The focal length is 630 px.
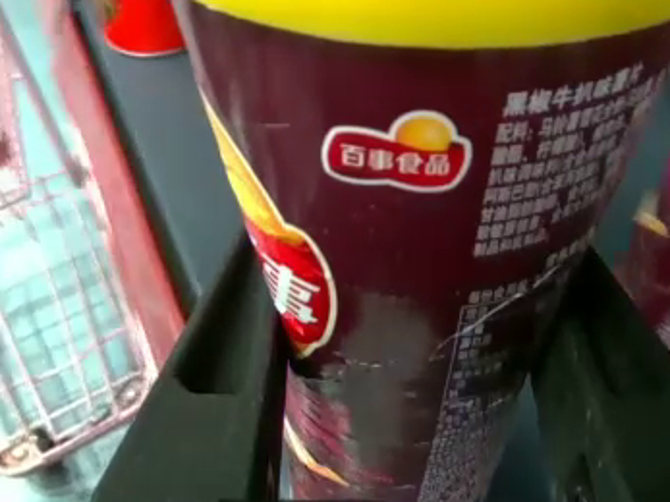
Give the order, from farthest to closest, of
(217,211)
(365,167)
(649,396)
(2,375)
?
(2,375) → (217,211) → (649,396) → (365,167)

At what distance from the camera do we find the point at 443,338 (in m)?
0.08

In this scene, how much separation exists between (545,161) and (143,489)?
58 mm

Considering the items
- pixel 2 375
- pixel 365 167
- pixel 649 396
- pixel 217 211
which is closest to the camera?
pixel 365 167

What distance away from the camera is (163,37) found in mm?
380

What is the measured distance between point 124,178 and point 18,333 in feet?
3.80

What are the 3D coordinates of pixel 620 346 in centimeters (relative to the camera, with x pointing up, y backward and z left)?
(-1.3, -8.8, -4.0)

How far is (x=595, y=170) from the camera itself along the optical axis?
0.07 metres

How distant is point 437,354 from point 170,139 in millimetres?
285

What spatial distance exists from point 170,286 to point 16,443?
989 millimetres

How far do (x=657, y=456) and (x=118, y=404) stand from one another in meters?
1.19

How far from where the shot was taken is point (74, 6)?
422 mm

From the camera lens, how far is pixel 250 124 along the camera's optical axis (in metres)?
0.06

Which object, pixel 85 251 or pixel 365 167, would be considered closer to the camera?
pixel 365 167

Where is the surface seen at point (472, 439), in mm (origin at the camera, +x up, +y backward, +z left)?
(-32, -109, -24)

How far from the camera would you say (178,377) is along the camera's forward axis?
0.09 m

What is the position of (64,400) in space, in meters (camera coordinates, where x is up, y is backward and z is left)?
(-0.284, -1.218, 0.514)

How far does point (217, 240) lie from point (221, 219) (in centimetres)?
1.3

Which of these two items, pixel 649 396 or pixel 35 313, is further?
pixel 35 313

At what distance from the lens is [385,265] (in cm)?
7.1

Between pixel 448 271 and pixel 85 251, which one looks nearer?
pixel 448 271

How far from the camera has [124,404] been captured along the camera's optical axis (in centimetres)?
115.2

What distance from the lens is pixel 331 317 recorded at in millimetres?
82
